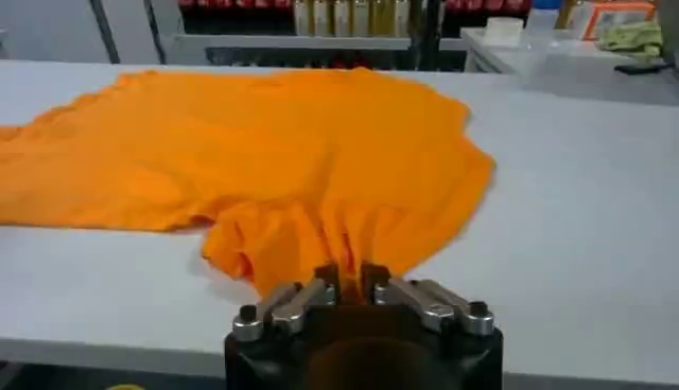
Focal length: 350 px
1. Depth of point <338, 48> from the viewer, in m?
Looking through the camera, point <338, 48> is about 1.322 m away.
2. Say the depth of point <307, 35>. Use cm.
Measured from the camera, point <307, 35> is 133.7 cm away.
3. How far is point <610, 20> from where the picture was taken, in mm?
From the viewpoint of this photo, point <610, 20> is 814 mm away.
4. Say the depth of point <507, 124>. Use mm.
Point <507, 124> sits 360 mm from the camera.
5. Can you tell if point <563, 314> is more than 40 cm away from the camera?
Nope
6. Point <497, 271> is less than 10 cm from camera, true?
Nope
